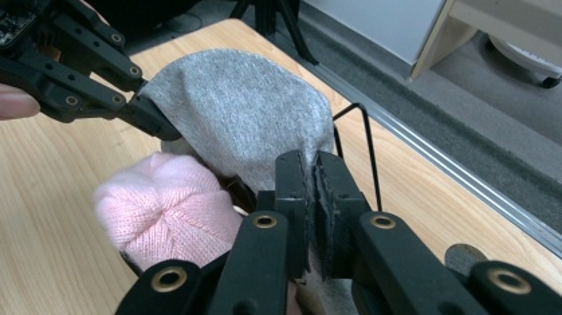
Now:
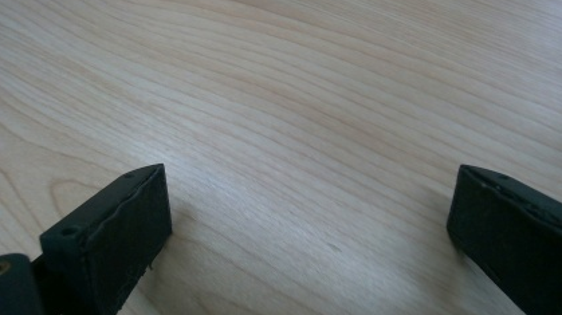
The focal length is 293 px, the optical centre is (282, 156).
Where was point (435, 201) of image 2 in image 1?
out of view
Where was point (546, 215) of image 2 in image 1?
on the gripper
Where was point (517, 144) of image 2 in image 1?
out of view
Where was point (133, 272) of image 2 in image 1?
on the gripper
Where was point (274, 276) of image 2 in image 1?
out of view
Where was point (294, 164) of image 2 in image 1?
out of view
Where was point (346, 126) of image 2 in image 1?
out of view
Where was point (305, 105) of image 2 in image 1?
out of view
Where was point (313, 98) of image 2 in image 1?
out of view
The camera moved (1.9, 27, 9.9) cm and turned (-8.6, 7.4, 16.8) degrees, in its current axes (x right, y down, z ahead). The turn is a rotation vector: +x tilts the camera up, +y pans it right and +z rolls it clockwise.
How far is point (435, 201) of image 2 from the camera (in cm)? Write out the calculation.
Match in image 1: out of view, so can't triangulate
Depth by eye ≈ 10.0 cm
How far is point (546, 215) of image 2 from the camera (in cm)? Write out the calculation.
Match in image 1: it moves with the camera, so can't triangulate
Depth by eye ≈ 6.0 cm
